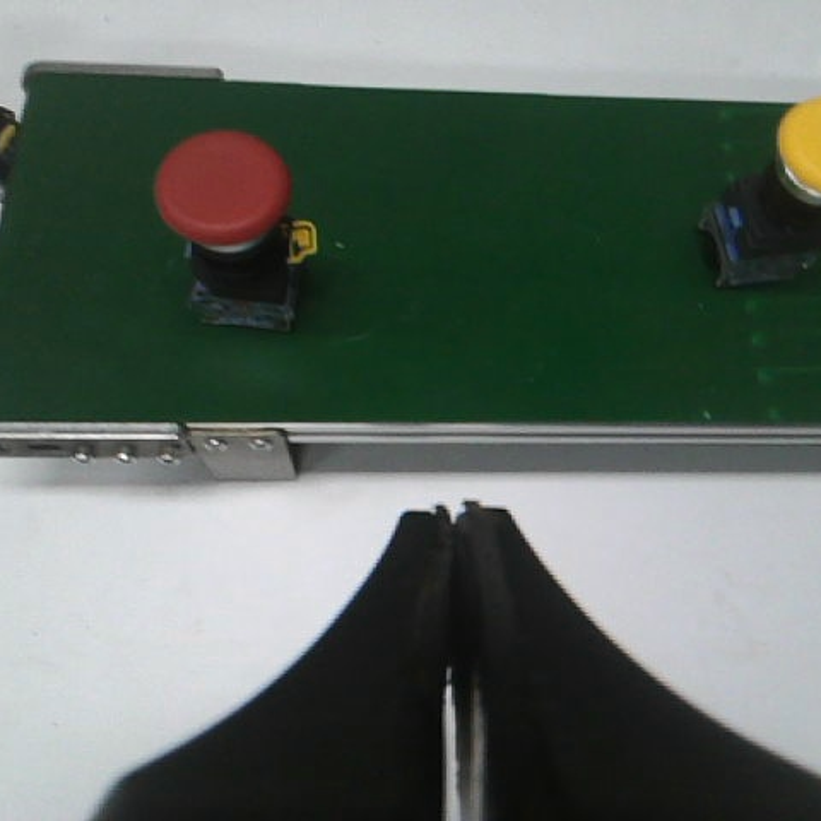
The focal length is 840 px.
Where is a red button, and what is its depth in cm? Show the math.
Pixel: (221, 180)
Endpoints: (154, 188), (289, 188)
Span in pixels = 289 - 154 = 135 px
Physical span: about 3.9 cm
Depth = focal length * physical span / span in pixels = 840 * 3.9 / 135 = 24.3 cm
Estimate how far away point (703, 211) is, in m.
0.337
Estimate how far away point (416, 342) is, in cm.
30.9
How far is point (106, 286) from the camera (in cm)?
30.6
